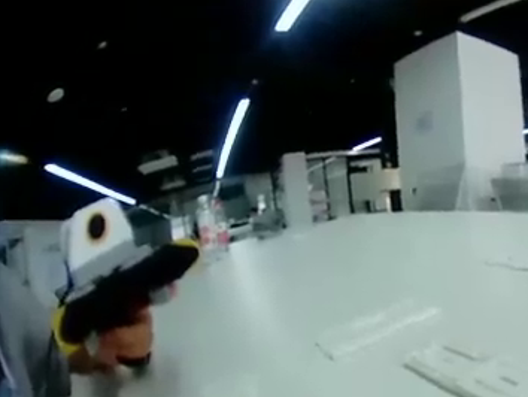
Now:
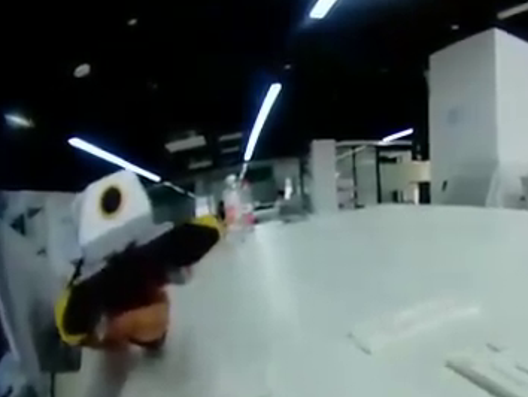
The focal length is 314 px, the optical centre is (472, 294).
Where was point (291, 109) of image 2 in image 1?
[260, 124]
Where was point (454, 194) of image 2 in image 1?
[424, 200]
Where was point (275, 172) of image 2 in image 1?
[247, 189]
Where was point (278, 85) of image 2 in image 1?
[246, 101]
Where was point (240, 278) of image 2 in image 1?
[217, 296]
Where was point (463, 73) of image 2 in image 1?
[428, 79]
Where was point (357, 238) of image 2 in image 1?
[327, 249]
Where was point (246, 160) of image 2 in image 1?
[219, 178]
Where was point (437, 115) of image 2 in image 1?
[405, 122]
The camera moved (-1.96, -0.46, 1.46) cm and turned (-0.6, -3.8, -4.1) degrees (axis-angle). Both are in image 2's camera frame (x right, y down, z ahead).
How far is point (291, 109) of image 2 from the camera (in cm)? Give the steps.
In image 1: (260, 124)
Lens distortion: too large to triangulate
Depth by eye: about 365.1 cm
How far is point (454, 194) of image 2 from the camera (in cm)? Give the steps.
In image 1: (424, 200)
Lens distortion: small
With the camera's turn undone = (424, 200) rotated by (0.6, 3.8, 4.1) degrees = (452, 195)
Shift in x = 452 - 454 = -2 px, too small to triangulate
Depth by eye: about 179.3 cm
